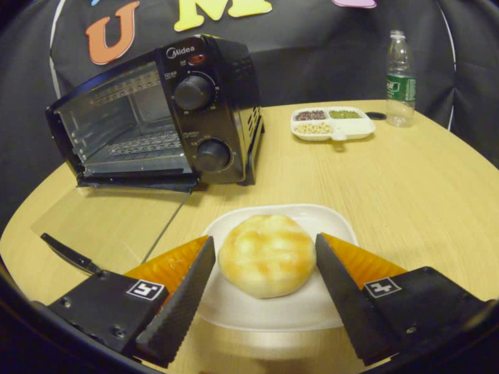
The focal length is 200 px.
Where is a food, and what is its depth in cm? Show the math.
Location: (308, 128)
Edge pixels: (294, 127), (331, 127)
Size in pixels = 331 − 294 = 37 px
Physical size ≈ 7.1 cm
Depth = focal length × physical size ÷ size in pixels = 200 × 7.1 ÷ 37 = 38.4 cm
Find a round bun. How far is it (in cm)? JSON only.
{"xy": [267, 254], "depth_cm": 12.1}
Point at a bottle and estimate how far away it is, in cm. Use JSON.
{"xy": [401, 82], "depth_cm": 29.3}
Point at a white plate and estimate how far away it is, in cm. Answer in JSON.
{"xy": [348, 128], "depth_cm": 34.7}
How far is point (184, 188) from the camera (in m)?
0.241
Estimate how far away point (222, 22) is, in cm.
53.2
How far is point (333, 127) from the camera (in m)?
0.360
